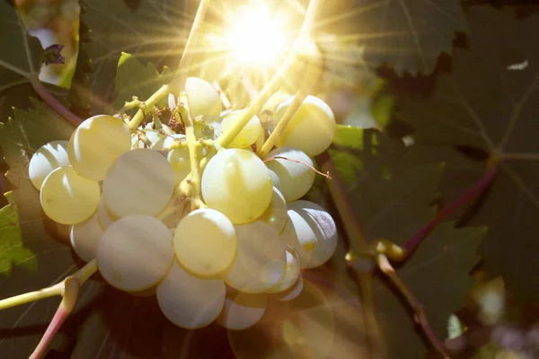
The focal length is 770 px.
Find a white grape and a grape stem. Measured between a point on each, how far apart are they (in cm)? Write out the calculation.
White grape: at (135, 252), depth ≈ 18.7 cm
Grape stem: at (191, 152), depth ≈ 19.5 cm
Gap across the image ≈ 2.8 cm
Depth gap = 19.5 − 18.7 = 0.8 cm
Distance = √(gap across the image² + depth gap²) = √(2.8² + 0.8²) = 2.9 cm
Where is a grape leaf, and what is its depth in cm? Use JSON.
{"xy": [398, 218], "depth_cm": 24.7}
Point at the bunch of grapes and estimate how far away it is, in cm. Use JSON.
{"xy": [207, 233], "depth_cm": 18.3}
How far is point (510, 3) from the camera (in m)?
0.283
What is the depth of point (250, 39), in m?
0.255
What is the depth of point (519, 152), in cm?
28.5
